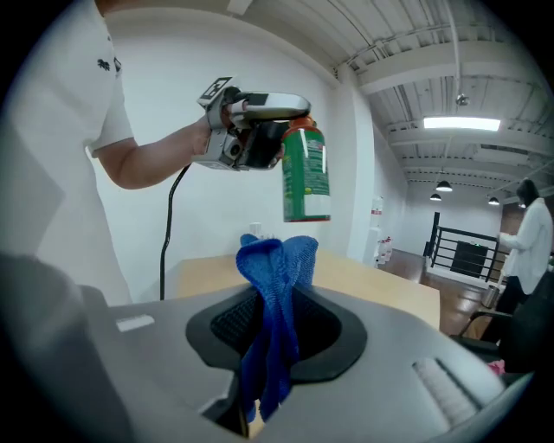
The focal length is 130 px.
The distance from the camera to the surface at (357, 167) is 42 inches.
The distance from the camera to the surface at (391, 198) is 110 inches.
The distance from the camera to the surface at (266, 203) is 36 inches.
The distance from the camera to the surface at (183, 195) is 24 inches.
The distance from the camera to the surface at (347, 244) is 46 inches.
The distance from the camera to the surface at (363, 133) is 44 inches.
